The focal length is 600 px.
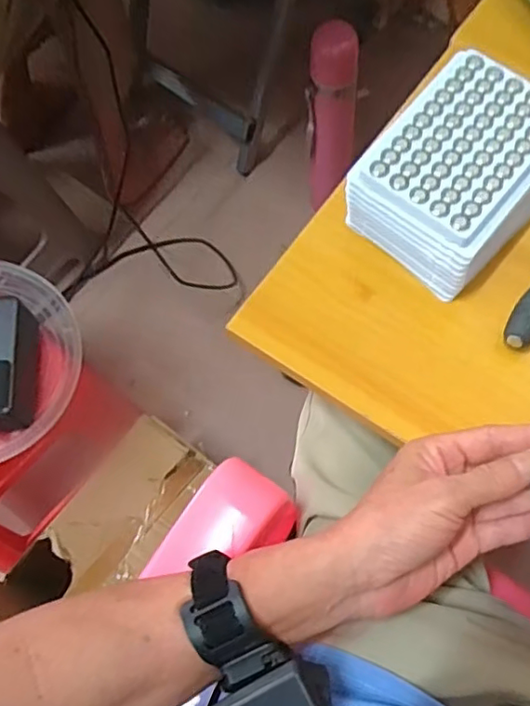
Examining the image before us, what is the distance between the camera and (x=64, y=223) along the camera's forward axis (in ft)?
3.080

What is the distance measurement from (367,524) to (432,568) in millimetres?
57

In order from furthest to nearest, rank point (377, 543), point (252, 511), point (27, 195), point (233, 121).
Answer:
point (233, 121), point (27, 195), point (252, 511), point (377, 543)

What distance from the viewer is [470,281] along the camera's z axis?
42.4 cm

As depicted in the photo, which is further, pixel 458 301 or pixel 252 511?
pixel 458 301

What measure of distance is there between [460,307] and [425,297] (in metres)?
0.025

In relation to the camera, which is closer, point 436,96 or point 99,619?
point 99,619

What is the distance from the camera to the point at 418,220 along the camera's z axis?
388 millimetres

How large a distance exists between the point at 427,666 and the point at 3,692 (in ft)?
0.765

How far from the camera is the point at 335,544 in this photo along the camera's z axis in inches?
11.90

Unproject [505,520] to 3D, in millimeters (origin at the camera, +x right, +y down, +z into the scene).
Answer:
(141, 98, 326)

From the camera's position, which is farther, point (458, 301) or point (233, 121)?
point (233, 121)

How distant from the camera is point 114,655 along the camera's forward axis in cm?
28.5

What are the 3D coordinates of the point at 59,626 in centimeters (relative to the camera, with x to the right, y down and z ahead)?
(-10.6, 14.2, 29.4)

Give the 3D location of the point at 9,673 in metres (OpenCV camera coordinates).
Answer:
(-0.125, 0.157, 0.276)

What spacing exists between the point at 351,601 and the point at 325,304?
0.674 ft

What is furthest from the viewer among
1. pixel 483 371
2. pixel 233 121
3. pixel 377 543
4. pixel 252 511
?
pixel 233 121

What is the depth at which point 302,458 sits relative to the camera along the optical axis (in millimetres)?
438

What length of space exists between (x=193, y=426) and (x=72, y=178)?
0.412m

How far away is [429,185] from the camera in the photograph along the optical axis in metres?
0.390

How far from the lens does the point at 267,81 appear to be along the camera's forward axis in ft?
3.144

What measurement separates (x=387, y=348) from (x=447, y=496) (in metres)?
0.137

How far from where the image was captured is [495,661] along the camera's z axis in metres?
0.313
